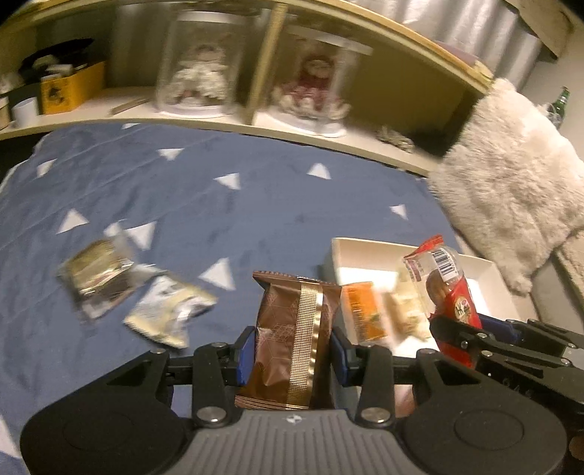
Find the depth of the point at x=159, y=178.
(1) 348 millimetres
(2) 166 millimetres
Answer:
1
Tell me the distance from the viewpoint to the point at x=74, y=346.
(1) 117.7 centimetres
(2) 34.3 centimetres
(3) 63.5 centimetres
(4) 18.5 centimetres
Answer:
4
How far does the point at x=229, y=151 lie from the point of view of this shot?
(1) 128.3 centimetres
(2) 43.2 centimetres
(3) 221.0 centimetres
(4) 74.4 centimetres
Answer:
2
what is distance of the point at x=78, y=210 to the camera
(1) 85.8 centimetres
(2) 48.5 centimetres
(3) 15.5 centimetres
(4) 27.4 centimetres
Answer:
4
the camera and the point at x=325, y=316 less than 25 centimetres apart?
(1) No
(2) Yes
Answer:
2
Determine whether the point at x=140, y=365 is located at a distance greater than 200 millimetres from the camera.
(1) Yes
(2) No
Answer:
2
